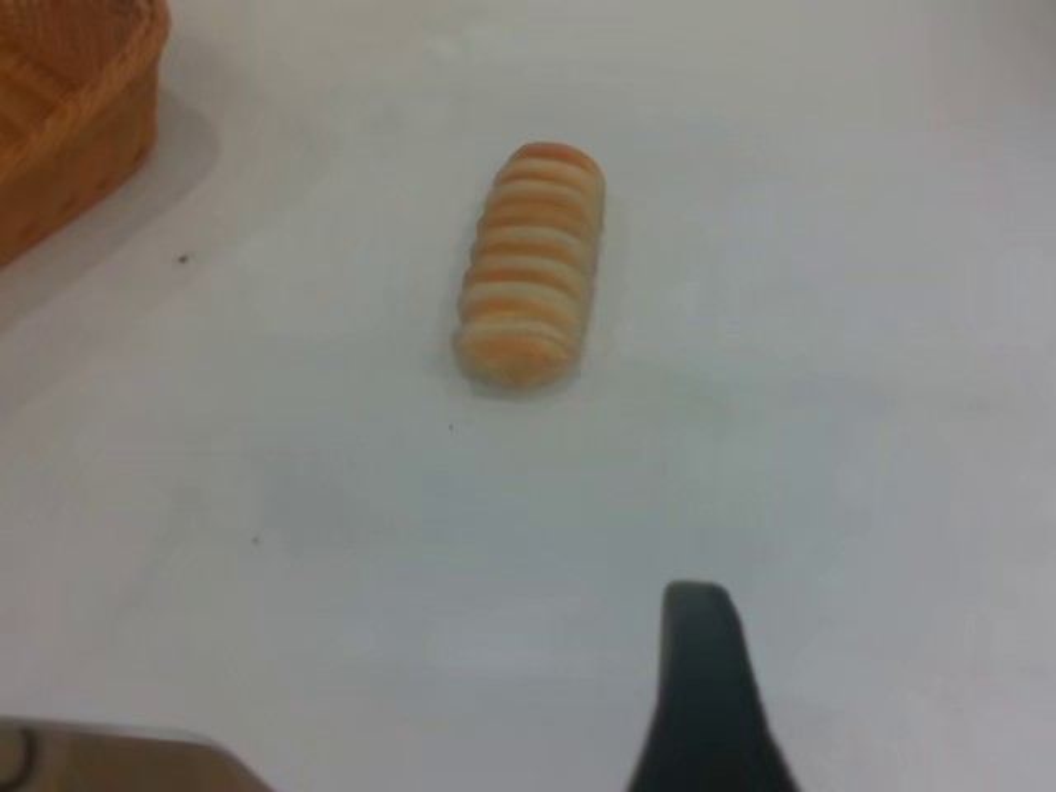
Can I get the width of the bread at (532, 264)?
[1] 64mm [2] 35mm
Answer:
1
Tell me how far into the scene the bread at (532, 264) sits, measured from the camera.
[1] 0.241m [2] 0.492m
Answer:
2
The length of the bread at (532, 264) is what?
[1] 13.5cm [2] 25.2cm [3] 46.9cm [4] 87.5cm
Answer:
1
